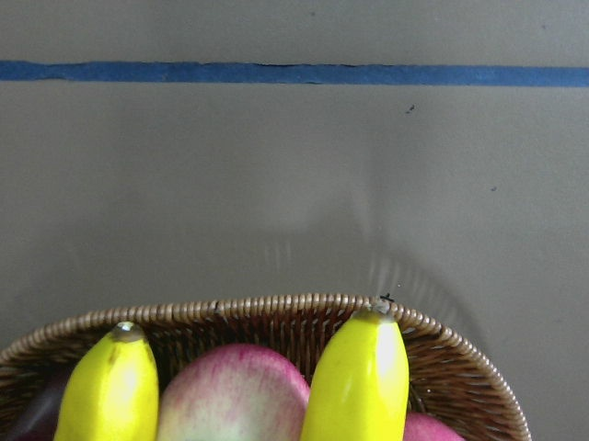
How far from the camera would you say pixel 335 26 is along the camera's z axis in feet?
0.71

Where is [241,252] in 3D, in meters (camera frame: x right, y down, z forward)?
(-0.031, 0.019, 0.240)

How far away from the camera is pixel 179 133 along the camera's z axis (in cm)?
22.7

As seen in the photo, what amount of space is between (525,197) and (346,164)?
0.10 metres

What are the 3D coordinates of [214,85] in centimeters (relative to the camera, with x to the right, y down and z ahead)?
(-4.2, -7.0, 22.2)

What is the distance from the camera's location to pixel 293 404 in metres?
0.19

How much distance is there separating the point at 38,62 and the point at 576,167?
0.29m

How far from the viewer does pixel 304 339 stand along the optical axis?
0.793ft

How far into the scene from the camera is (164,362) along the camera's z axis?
24.1cm

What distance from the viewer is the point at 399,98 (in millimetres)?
225

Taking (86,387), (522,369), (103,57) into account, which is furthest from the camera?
(522,369)

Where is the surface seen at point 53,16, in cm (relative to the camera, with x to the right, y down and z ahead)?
(-12.2, -10.3, 21.3)

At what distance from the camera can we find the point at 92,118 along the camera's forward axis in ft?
0.73

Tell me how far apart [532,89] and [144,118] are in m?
0.21

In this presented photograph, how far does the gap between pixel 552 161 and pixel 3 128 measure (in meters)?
0.30

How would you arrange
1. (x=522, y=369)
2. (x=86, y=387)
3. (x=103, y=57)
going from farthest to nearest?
(x=522, y=369) → (x=103, y=57) → (x=86, y=387)

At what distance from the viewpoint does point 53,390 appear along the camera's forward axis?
0.654ft

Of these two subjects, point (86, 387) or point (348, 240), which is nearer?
point (86, 387)

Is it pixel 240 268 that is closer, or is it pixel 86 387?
pixel 86 387

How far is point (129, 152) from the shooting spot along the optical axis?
0.23 metres

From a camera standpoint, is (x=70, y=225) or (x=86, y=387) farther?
(x=70, y=225)

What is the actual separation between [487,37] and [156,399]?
23.8 cm

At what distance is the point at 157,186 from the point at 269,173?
61 millimetres
